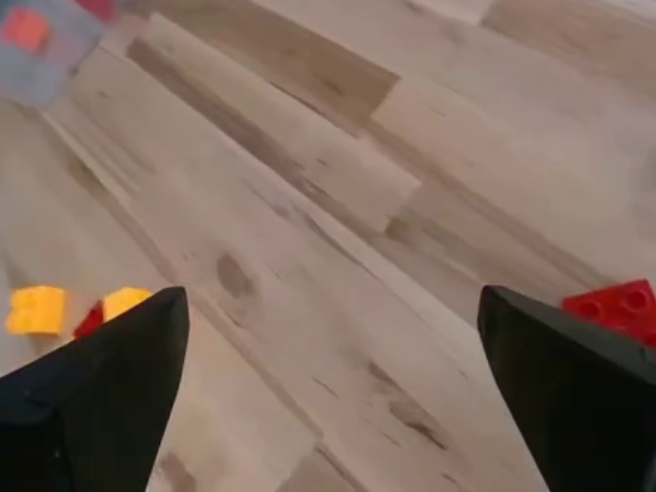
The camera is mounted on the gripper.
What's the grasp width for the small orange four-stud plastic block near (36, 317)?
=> I'd put it at 1.4 in.
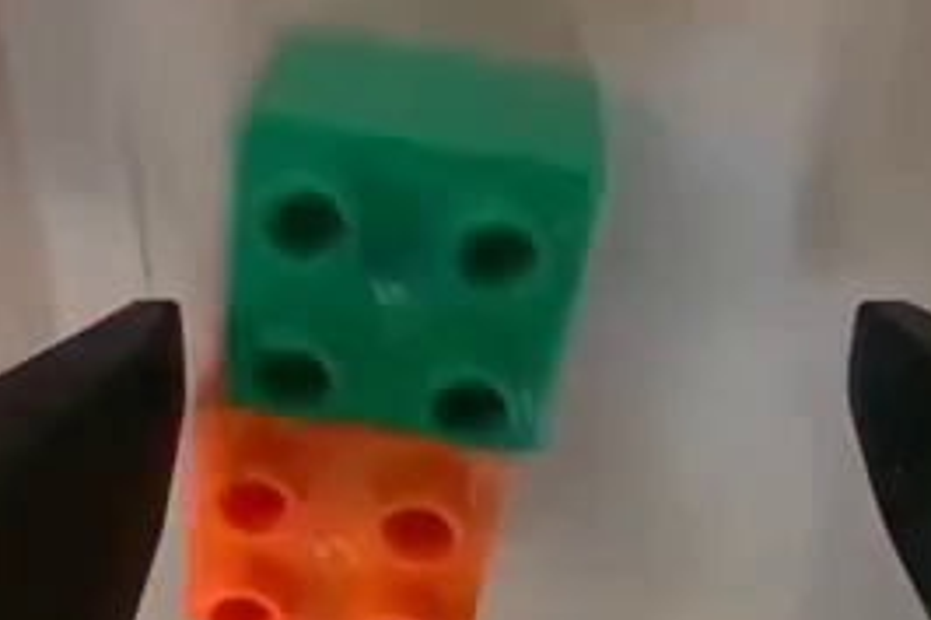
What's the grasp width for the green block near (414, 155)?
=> I'd put it at 1.2 in.
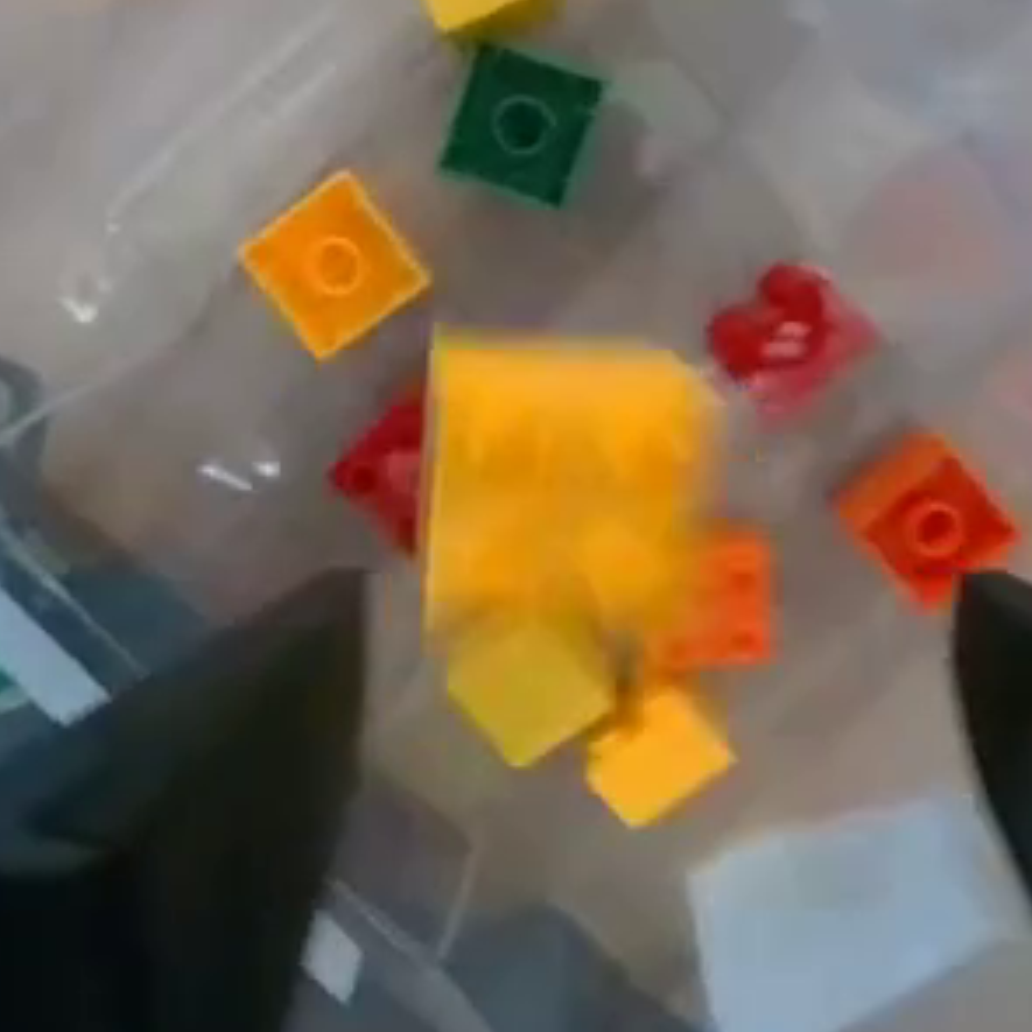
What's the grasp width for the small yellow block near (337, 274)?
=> I'd put it at 1.2 in.
